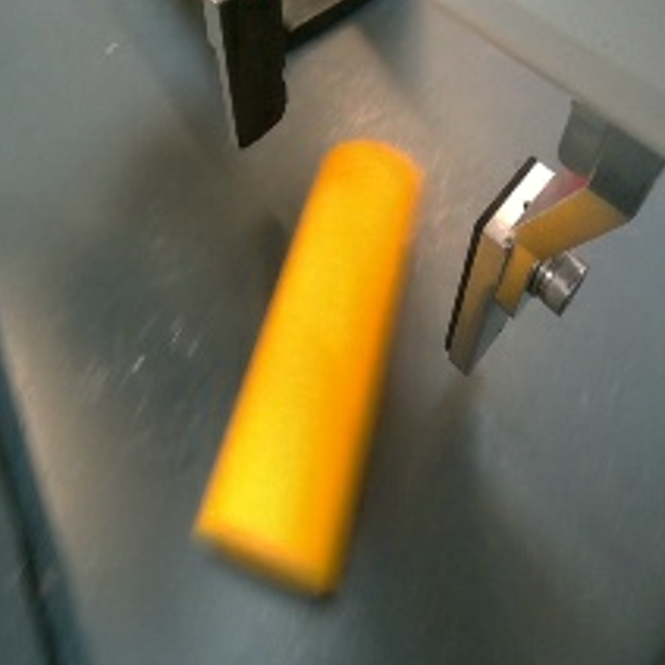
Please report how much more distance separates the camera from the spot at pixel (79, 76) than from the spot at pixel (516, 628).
100 millimetres.
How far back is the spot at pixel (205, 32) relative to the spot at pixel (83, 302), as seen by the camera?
60 millimetres.
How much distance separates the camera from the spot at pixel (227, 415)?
148 millimetres.
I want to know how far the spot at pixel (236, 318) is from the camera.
162 millimetres.
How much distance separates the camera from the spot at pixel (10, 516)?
129 millimetres.
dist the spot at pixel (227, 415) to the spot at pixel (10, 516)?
59 millimetres.
